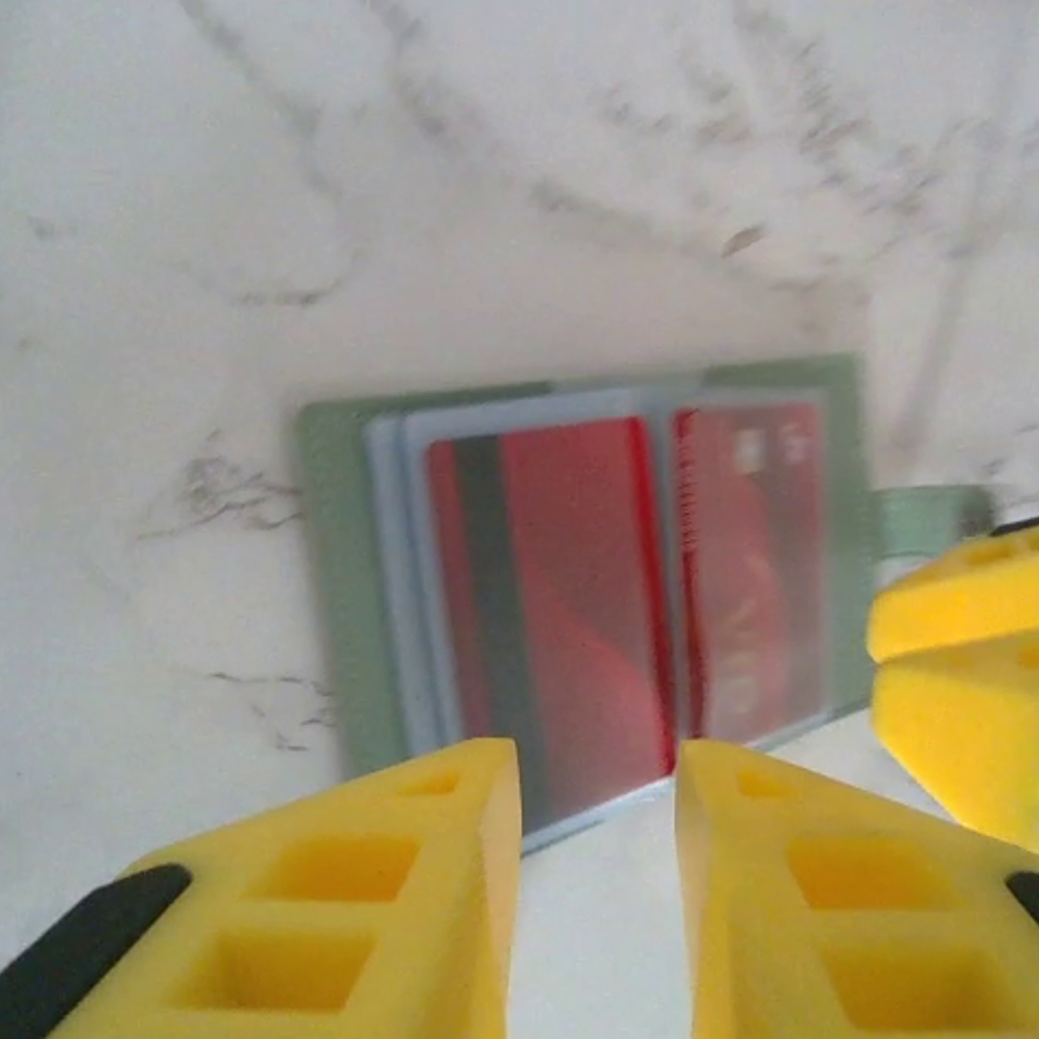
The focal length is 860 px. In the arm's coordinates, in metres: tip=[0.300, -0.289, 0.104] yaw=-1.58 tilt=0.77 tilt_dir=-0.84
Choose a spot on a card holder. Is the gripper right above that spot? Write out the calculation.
Card holder: pixel (348, 570)
Spot straight below the gripper: (337, 657)
Offset right in the picture ≈ 0.002 m
Offset up in the picture ≈ 0.017 m
Picture right, in the arm's axes = (cos(yaw), sin(yaw)) = (cos(-1.58), sin(-1.58)) = (-0.009, -1.000)
Picture up, in the arm's axes = (-sin(yaw), cos(yaw)) = (1.000, -0.009)
Move = offset right × picture right + offset up × picture up = 0.002 × (-0.009, -1.000) + 0.017 × (1.000, -0.009) = (0.017, -0.002) m
Goal = tip + move = (0.300, -0.289) + (0.017, -0.002) = (0.317, -0.291) m
Length of the move = √(0.017² + (-0.002)²) = 0.017 m
Lined up (within 0.02 m)? 0.017 < 0.02, so yes
